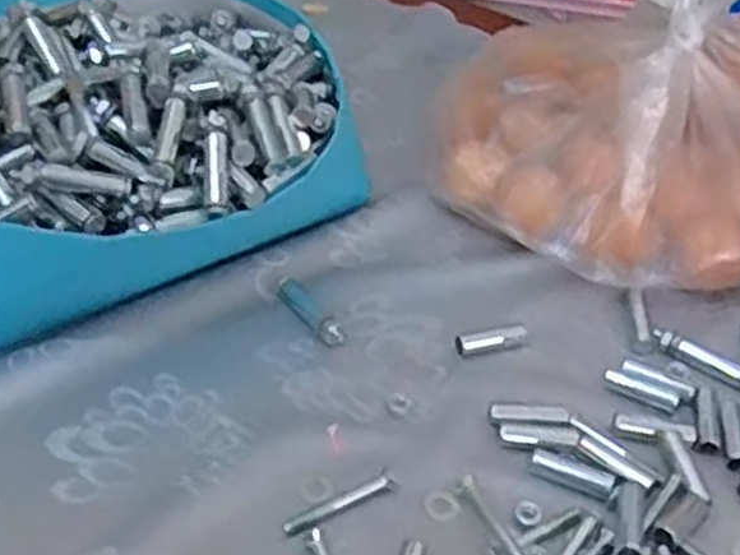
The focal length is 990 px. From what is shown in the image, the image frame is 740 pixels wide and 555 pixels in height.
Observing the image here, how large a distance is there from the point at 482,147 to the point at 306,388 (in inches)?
7.86

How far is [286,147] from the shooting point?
0.51 metres

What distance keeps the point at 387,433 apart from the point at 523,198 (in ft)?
0.58

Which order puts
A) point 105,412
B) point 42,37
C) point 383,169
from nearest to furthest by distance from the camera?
point 105,412
point 42,37
point 383,169

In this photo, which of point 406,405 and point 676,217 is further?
point 676,217

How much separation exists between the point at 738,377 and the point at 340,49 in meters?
0.42

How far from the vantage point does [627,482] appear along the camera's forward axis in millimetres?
452

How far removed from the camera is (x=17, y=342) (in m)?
0.51

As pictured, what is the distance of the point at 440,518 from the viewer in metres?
0.45

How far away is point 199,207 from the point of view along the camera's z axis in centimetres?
49.5

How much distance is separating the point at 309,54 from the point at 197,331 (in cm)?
18.4

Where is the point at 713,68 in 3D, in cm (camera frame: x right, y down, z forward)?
(20.2, -12.3, 57.1)

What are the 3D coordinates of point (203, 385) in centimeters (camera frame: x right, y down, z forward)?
(-8.5, 5.5, 50.9)

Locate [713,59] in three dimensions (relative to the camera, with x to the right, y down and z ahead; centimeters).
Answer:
(20.3, -12.9, 57.4)

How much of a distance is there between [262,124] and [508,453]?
212 mm

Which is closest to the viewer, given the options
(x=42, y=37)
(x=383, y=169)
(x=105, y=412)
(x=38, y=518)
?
(x=38, y=518)

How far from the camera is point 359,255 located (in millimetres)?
589

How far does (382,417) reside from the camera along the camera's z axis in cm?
49.7

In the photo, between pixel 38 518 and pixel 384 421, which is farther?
pixel 384 421

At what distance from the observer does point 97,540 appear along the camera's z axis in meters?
0.43

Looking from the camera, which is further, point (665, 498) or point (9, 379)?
point (9, 379)

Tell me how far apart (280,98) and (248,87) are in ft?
0.06

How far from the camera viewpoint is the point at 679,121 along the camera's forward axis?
54.8cm
